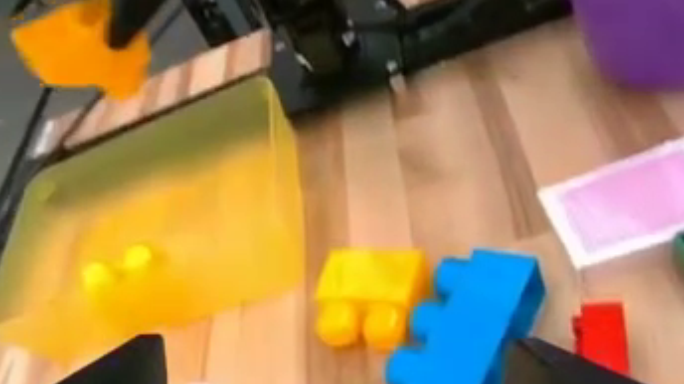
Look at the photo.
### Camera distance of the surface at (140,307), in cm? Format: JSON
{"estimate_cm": 45.3}

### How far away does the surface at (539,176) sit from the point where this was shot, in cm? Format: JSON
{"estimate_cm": 45.0}

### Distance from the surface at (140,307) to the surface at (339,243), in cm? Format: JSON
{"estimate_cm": 15.3}

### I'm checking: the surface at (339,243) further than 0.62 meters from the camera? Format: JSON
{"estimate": false}

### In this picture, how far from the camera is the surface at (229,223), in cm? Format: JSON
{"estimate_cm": 53.8}

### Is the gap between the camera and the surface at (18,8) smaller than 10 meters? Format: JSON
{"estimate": true}

